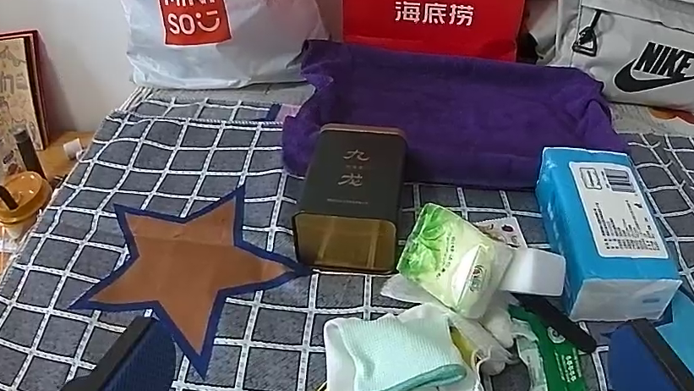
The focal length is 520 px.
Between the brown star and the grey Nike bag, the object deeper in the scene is the grey Nike bag.
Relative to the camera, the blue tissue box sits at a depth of 15 inches.
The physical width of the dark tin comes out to 3 inches.
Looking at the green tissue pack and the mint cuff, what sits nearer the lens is the mint cuff.
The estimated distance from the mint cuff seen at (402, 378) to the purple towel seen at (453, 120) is 14 inches.
